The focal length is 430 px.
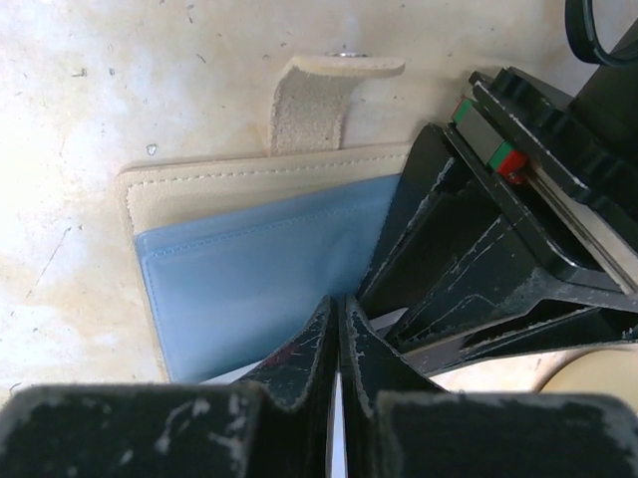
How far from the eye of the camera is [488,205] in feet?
0.398

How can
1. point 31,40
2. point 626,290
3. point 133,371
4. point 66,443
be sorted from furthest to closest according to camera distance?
1. point 133,371
2. point 31,40
3. point 626,290
4. point 66,443

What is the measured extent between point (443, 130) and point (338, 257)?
0.173 ft

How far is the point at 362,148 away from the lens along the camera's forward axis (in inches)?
5.24

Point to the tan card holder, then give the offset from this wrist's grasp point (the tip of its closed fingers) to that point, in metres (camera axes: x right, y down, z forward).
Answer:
(226, 184), offset (-0.033, -0.037, -0.024)

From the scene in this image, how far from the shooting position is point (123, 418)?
33 millimetres

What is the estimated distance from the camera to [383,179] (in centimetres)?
13.9

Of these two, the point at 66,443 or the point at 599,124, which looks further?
the point at 599,124

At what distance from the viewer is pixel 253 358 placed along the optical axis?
150 mm

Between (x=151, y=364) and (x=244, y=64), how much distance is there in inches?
3.98

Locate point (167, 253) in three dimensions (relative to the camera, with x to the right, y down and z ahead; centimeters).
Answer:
(-4.1, 0.4, 12.2)

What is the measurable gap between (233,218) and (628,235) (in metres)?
0.097

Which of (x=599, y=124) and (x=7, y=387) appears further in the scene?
(x=7, y=387)

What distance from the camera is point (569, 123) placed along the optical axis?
0.099 meters

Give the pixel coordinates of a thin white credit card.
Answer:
(231,375)

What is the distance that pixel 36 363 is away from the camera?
135 mm

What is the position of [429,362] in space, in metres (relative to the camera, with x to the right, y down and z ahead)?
(0.035, 0.039, 0.134)

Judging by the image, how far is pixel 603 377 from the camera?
210 mm
